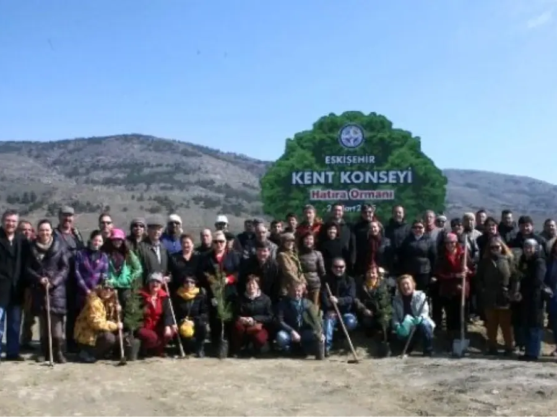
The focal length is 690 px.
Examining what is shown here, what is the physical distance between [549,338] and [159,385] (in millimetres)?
6017

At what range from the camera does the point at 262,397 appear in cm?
682

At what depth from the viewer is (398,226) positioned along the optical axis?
9.95 m

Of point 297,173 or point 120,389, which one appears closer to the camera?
point 120,389

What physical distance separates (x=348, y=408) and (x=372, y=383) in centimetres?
108

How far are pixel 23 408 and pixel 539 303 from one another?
20.3 feet

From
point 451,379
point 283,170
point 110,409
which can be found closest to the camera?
point 110,409

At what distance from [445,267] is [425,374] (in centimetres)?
196

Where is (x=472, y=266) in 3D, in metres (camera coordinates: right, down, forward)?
(2.70, 0.81, 9.57)

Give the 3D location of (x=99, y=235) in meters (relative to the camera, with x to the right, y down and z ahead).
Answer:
(-2.23, 0.34, 8.53)

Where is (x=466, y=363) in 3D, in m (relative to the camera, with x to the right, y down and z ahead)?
(2.29, 1.89, 8.36)

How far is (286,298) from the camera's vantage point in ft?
29.6

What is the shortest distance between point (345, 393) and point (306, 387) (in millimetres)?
482

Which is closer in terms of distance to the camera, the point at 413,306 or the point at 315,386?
the point at 315,386

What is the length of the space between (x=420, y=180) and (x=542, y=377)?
19.0 ft

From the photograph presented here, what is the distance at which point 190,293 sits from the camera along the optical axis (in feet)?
29.0

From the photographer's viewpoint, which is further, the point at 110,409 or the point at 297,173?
the point at 297,173

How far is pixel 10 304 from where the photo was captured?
27.0ft

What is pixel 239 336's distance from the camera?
8.90 meters

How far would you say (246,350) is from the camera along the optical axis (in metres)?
9.21

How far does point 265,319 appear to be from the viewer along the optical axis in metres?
8.95

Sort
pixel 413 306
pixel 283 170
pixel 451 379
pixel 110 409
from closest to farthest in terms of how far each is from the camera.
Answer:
1. pixel 110 409
2. pixel 451 379
3. pixel 413 306
4. pixel 283 170

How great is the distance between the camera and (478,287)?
29.8 feet
